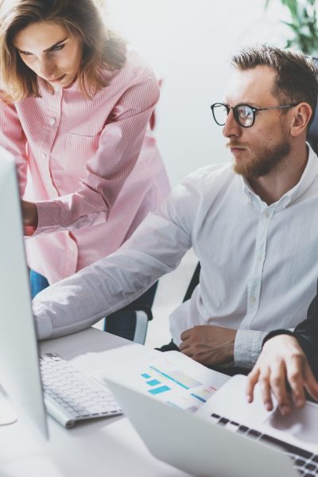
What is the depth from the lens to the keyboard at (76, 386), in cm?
106.2
